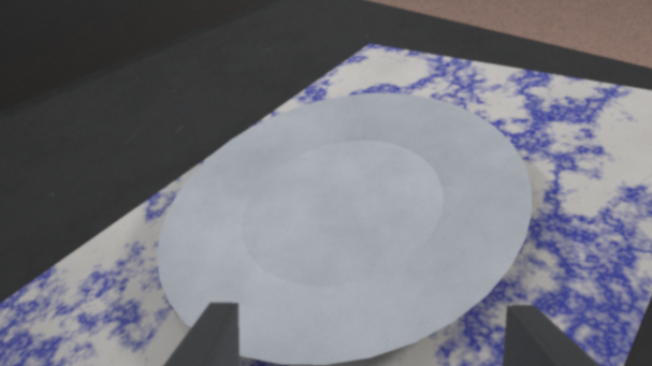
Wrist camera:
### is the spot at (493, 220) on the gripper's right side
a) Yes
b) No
a)

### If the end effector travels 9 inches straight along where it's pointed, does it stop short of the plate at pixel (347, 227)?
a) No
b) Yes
a)

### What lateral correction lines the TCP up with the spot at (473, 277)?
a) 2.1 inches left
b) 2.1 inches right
b)

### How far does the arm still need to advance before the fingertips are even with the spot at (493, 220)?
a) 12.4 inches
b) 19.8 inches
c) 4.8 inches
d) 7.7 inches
c)

